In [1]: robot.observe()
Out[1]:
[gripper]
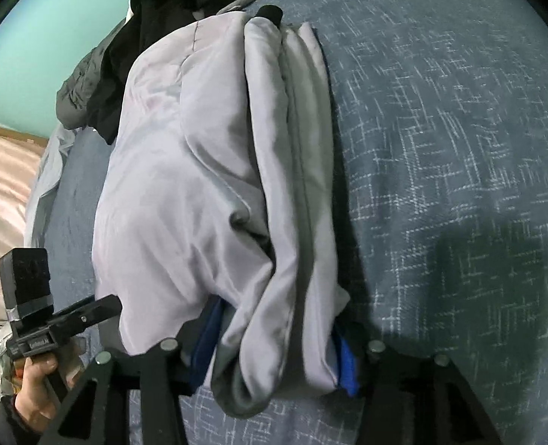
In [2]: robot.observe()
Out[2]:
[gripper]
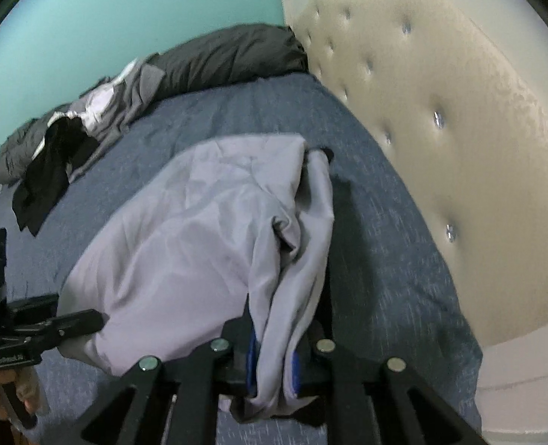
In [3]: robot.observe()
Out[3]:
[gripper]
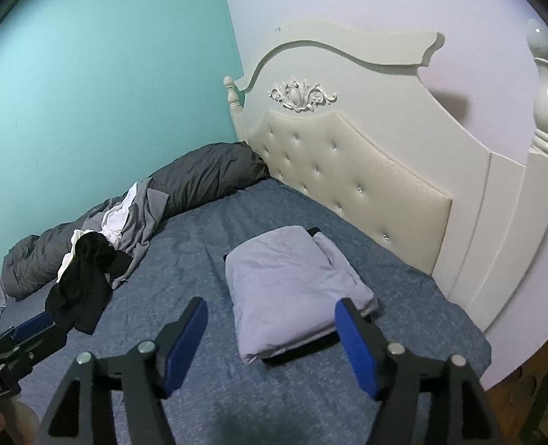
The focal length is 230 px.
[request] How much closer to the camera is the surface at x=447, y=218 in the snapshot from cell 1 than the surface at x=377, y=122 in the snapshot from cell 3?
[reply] 36.2cm.
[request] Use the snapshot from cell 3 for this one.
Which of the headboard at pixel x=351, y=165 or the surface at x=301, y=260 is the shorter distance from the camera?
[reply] The surface at x=301, y=260.
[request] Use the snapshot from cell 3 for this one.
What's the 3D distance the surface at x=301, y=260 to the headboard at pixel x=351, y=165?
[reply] 28.8cm.
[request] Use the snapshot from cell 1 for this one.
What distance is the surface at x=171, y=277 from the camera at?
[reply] 11.0cm.
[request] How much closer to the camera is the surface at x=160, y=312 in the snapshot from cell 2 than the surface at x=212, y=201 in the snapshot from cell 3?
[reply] 95.6cm.
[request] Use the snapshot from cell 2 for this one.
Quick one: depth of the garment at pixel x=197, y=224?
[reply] 15.9cm.
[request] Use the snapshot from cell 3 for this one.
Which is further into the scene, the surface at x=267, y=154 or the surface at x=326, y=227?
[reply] The surface at x=267, y=154.
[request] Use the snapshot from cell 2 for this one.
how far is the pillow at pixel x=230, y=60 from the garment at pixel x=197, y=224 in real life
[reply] 74.1cm.
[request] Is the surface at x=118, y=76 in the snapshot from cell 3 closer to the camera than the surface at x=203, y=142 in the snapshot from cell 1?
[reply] No.
